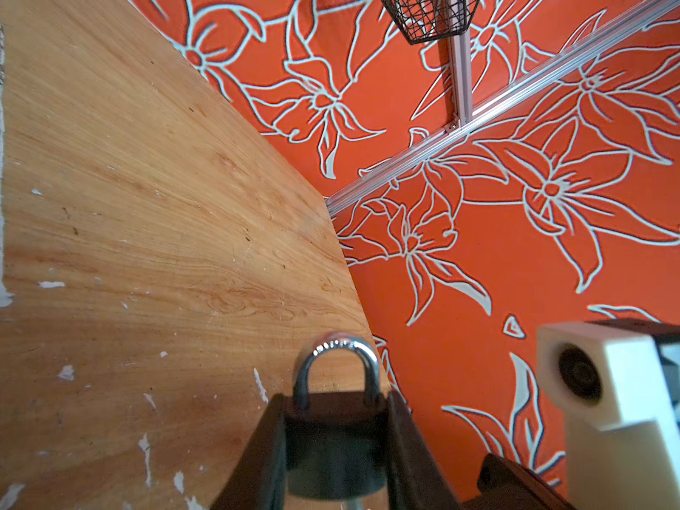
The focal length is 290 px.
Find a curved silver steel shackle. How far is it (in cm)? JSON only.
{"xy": [364, 351], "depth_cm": 8.4}
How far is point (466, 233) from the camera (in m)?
0.649
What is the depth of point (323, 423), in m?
0.078
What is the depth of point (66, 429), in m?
0.128
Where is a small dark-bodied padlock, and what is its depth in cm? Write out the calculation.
Position in the image: (335, 423)
Endpoints: (286, 416), (386, 416)
Apparent size = 386 - 286 = 100 px
Physical size ≈ 2.8 cm
Distance from the camera = focal length · physical size / apparent size = 290 · 2.8 / 100 = 8.1 cm
